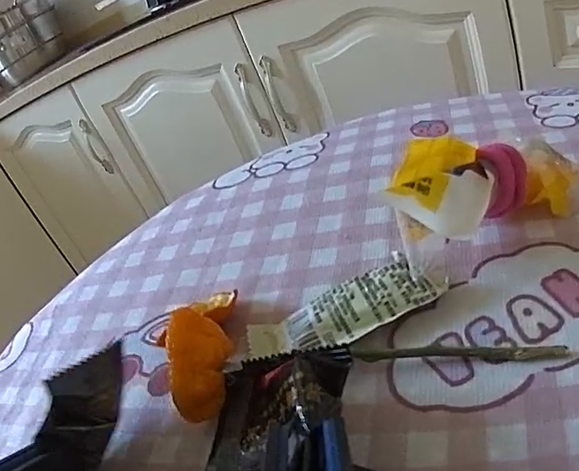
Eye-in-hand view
1. Depth reading at the surface at 549,106?
0.265 m
2. The surface at 56,282 nearer to the lens than the surface at 329,406? Write 1 for yes and 0 for no.
0
3. How big is the depth gap between the surface at 7,171 and the surface at 213,64?
0.374 m
4. Of the surface at 166,51 and the surface at 512,182, is the latter farther from the camera? Write 1 for yes and 0 for no.
0
5. How far off is the surface at 166,51 from the surface at 56,282?
0.813 m
6. how far is it the surface at 512,182 to the surface at 549,106
0.126 m
7. What distance is there between the surface at 7,171 and the surface at 329,406?
1.311 m
